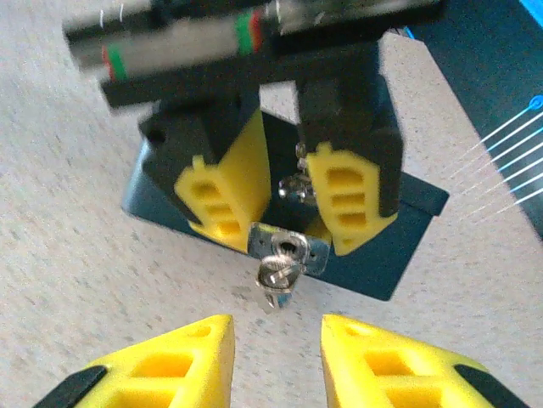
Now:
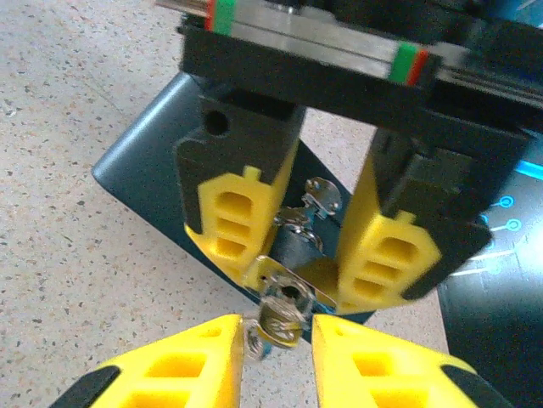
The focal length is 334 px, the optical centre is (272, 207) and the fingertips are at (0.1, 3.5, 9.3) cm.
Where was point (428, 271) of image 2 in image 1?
[379, 185]
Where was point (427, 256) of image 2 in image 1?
[369, 171]
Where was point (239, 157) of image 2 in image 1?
[184, 154]
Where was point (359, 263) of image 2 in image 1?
[327, 201]
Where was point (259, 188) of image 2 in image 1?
[209, 170]
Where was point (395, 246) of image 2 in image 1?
[341, 174]
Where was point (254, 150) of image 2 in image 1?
[191, 144]
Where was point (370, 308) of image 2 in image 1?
[369, 236]
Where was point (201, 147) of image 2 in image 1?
[156, 159]
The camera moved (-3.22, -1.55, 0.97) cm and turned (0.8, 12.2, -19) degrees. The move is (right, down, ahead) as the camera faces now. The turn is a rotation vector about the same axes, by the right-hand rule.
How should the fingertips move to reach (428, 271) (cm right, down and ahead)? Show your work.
In image 1: (379, 185)
Lens distortion: small
Corrected for the turn = (379, 185) rotated by (-0.8, -12.2, 19) degrees = (306, 214)
Parallax in x = 306 - 428 = -122 px
Pixels from centre = 306 - 272 = 34 px
Depth = (focal length * move right - pixels from centre * move ahead) / parallax = (334 * (-3.22) - 34 * 0.97) / (-122) = (-1075.48 - 32.98) / (-122) = -1108.46 / (-122) = 9.1 cm
Right of the camera = (x - centre x) * depth / focal length = (428 - 272) * 9.1 / 334 = 4.3 cm
Down from the camera = (y - centre y) * depth / focal length = (271 - 207) * 9.1 / 334 = 1.7 cm
Offset = (right, down, depth) - fingertips = (4.3, 1.7, 9.1) - (0.1, 3.5, 9.3) = (4.2, -1.8, -0.2) cm
Between the fingers? maybe
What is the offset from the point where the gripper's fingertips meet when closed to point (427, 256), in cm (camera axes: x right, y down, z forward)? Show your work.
In image 1: (369, 171)
Lens distortion: small
Corrected for the turn = (369, 171) rotated by (-0.8, -12.2, 19) degrees = (302, 198)
Parallax in x = 302 - 427 = -125 px
Pixels from centre = 302 - 272 = 30 px
Depth = (focal length * move right - pixels from centre * move ahead) / parallax = (334 * (-3.22) - 30 * 0.97) / (-125) = (-1075.48 - 29.1) / (-125) = -1104.58 / (-125) = 8.8 cm
Right of the camera = (x - centre x) * depth / focal length = (427 - 272) * 8.8 / 334 = 4.1 cm
Down from the camera = (y - centre y) * depth / focal length = (256 - 207) * 8.8 / 334 = 1.3 cm
Offset = (right, down, depth) - fingertips = (4.1, 1.3, 8.8) - (0.1, 3.5, 9.3) = (4.0, -2.2, -0.5) cm
Between the fingers? no
